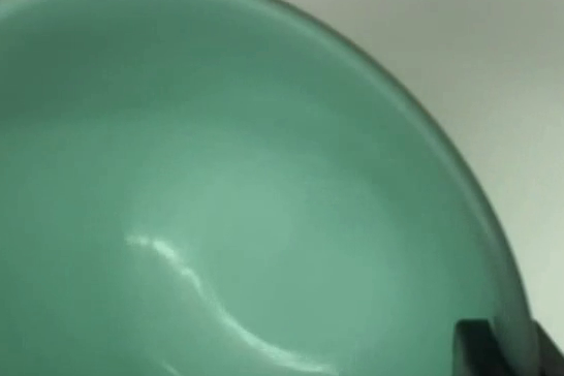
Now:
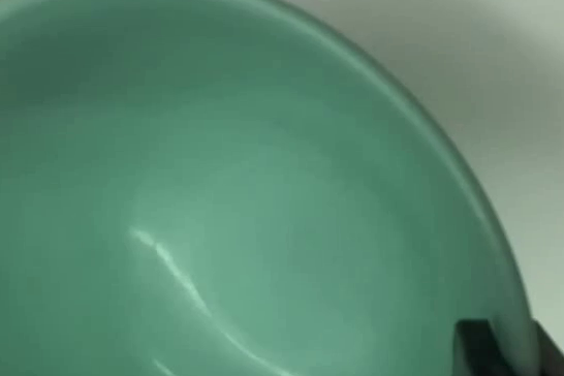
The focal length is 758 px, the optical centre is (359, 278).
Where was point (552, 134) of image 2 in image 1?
out of view
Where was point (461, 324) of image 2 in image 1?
on the gripper
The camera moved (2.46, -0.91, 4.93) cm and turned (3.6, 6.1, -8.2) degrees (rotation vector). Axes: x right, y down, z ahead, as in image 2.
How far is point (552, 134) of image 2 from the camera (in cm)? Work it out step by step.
Match in image 1: out of view, so can't triangulate
Depth ≈ 24.9 cm
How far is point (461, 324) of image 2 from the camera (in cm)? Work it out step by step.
Match in image 1: it moves with the camera, so can't triangulate
Depth ≈ 16.3 cm
